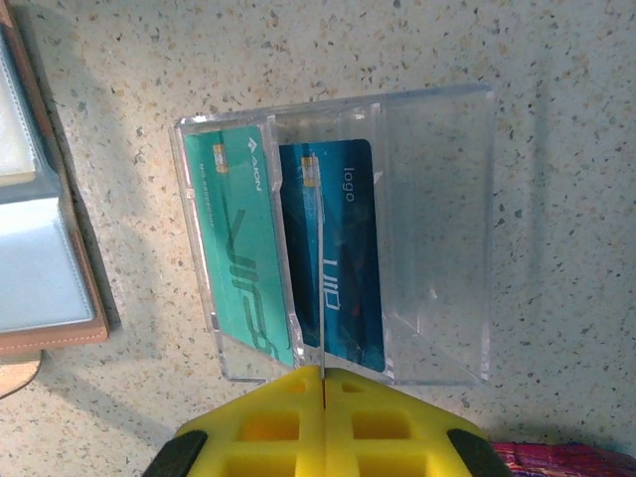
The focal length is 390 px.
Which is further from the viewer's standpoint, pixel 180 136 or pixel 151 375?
pixel 151 375

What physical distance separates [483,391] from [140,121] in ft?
0.729

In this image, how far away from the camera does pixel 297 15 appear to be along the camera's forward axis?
0.162 meters

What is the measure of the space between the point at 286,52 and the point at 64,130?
106mm

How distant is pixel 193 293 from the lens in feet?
0.642

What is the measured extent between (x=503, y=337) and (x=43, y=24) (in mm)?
260

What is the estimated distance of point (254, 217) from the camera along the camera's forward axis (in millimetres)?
145

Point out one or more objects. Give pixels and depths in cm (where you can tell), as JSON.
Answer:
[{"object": "teal card", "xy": [234, 248], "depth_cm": 16.1}, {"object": "blue card", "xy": [343, 258], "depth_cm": 14.2}, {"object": "clear plastic case", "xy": [437, 229]}]

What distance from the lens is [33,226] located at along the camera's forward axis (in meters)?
0.175

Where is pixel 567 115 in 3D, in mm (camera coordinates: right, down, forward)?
(113, -57, 174)

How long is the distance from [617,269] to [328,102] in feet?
0.548

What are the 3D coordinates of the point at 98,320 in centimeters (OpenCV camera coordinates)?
(-10.9, 3.9, 19.1)

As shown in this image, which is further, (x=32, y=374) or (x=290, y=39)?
(x=32, y=374)

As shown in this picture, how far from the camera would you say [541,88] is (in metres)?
0.171

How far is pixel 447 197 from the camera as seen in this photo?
0.603 feet

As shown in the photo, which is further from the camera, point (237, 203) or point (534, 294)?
point (534, 294)

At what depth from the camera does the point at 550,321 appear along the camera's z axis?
20.3cm

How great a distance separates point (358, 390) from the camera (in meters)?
0.078
